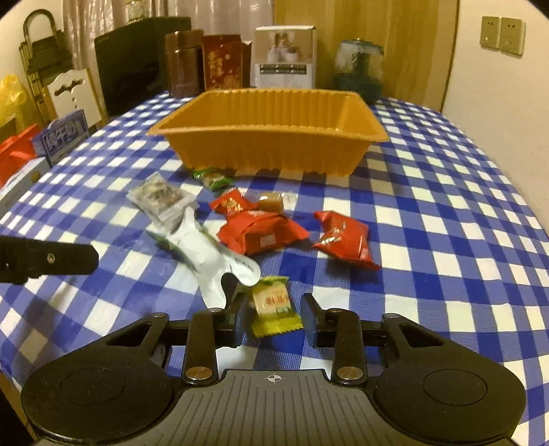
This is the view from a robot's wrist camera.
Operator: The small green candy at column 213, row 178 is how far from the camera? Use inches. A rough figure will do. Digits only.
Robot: 11
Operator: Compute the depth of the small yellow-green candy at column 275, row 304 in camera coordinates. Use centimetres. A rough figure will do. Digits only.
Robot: 16
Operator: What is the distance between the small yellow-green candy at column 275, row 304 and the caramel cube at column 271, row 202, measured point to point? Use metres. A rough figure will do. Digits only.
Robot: 0.10
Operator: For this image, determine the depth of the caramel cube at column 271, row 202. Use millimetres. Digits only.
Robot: 231
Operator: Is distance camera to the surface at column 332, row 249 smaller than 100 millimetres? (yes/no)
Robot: No
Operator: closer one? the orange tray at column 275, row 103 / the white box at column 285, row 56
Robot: orange tray
